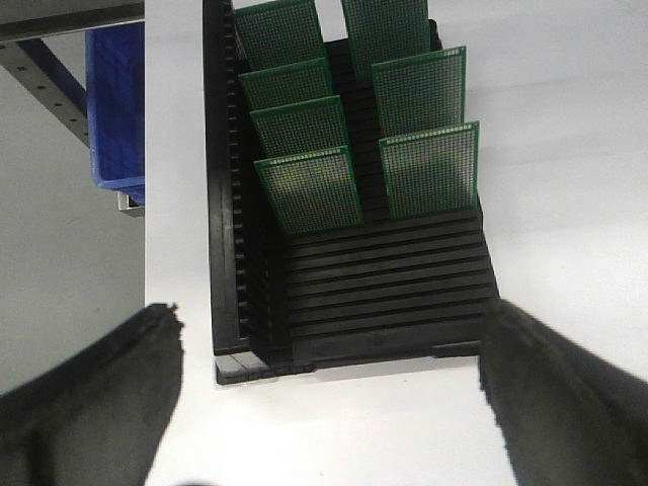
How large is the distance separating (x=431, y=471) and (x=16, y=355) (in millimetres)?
1090

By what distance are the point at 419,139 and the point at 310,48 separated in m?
0.132

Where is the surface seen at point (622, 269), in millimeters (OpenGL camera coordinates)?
(213, -35, -359)

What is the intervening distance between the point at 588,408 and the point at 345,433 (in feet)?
0.957

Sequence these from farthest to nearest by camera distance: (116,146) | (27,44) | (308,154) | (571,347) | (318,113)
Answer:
(116,146), (27,44), (318,113), (308,154), (571,347)

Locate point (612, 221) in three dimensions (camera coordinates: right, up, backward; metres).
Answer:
(0.213, 0.000, -0.371)

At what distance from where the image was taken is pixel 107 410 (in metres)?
0.080

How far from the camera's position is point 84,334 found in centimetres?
110.6

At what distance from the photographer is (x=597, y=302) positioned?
13.91 inches

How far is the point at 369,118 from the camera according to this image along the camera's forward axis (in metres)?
0.383

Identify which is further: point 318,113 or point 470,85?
point 470,85

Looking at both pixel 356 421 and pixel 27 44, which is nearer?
pixel 356 421

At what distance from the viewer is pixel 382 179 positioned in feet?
1.203

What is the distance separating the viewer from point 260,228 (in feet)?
1.130

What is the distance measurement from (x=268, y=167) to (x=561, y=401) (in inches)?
9.87

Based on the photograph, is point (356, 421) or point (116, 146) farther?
point (116, 146)

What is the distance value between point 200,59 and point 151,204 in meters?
0.142

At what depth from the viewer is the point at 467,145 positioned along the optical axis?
304mm

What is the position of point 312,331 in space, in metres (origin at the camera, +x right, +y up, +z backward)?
(-0.008, -0.075, -0.337)

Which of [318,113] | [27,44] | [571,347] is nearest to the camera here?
[571,347]

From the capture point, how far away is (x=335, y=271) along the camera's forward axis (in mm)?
349

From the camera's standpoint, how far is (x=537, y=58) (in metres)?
0.424

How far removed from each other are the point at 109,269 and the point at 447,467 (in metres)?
1.005
